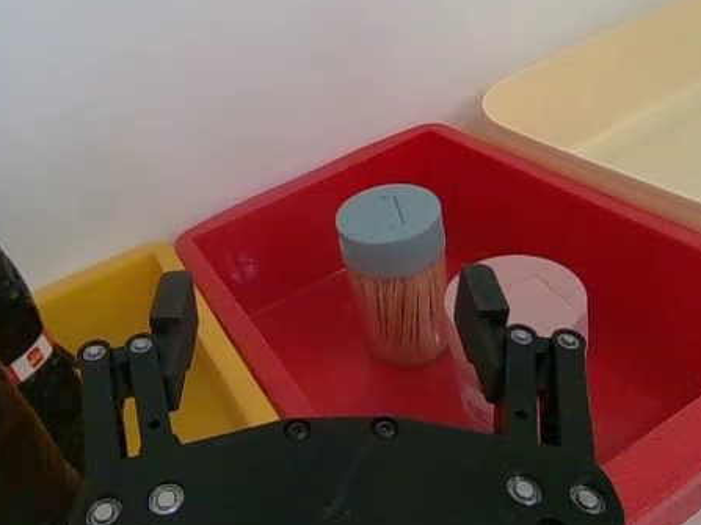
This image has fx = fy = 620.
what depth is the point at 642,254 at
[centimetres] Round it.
26 cm
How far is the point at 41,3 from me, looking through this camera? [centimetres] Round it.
28 cm
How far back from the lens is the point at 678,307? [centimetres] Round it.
26 cm
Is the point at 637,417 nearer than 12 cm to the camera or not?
no
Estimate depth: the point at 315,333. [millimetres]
341 mm
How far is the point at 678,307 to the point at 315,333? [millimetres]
173 mm
